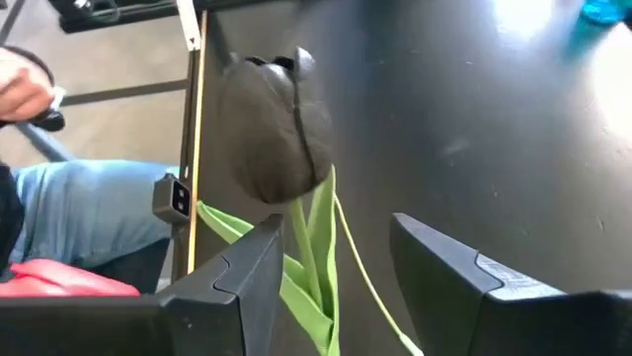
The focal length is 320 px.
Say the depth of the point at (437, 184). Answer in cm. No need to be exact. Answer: It's about 42 cm away.
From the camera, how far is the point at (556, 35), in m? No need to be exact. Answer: About 0.51 m.
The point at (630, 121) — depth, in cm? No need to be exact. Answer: The point at (630, 121) sits about 43 cm away.
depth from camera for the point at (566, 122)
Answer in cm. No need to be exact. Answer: 44 cm.
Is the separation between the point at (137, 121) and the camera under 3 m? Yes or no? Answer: Yes.
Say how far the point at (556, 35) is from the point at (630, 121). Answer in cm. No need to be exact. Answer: roughly 18 cm
